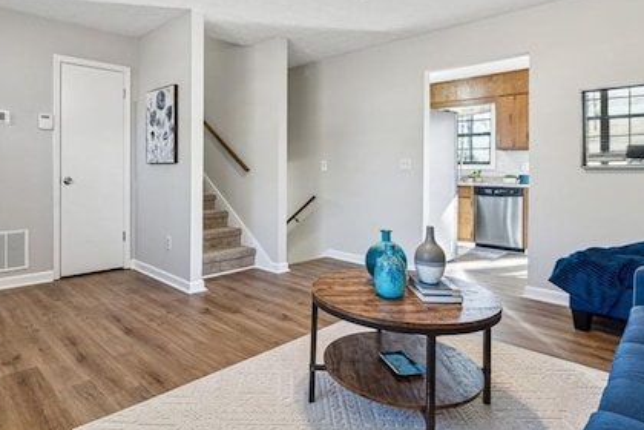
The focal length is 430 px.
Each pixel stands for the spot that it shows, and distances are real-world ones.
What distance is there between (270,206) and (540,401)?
2.89 metres

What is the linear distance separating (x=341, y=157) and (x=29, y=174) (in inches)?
129

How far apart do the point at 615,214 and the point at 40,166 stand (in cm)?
475

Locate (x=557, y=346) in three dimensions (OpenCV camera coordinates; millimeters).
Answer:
(1405, 777, 2896)

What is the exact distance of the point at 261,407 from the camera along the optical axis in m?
2.00

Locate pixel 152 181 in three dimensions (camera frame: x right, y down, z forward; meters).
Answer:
(-1.70, -0.33, 4.06)

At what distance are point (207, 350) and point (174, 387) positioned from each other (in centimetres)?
45

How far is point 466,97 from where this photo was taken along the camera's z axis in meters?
6.25

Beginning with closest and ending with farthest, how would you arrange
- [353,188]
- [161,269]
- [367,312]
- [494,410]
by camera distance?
[367,312] → [494,410] → [161,269] → [353,188]

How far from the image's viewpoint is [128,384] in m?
2.13

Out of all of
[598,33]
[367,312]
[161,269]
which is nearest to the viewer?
[367,312]

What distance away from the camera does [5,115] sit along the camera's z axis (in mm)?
3348

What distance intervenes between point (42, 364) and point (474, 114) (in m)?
6.56

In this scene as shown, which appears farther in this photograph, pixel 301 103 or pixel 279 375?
pixel 301 103

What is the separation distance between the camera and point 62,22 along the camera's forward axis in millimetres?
3569

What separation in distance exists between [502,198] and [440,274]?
4.49 metres

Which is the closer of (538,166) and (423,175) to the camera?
(538,166)

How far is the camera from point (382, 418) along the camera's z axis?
78.2 inches

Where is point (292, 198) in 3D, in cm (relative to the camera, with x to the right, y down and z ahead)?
(-43, -23, 571)

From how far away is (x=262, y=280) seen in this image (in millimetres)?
4157

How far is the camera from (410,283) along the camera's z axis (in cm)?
220

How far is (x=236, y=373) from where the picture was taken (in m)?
2.29
